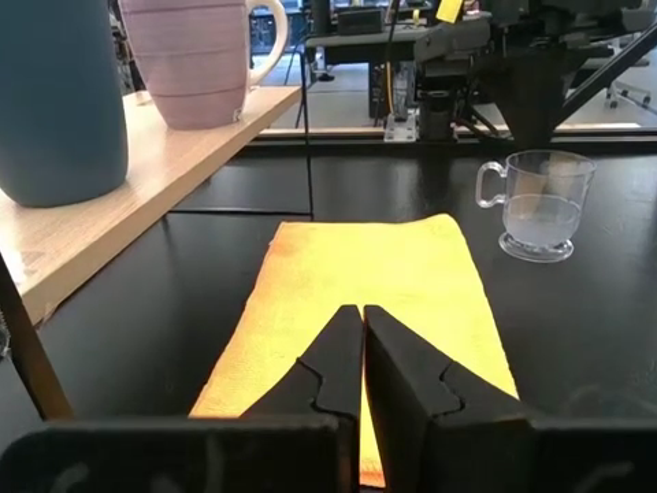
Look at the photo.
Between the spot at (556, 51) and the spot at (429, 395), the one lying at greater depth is the spot at (556, 51).
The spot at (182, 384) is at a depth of 294 mm.
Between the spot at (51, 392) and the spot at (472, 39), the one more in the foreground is the spot at (51, 392).
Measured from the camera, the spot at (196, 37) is 280 mm away.
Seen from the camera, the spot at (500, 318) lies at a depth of 336 mm.
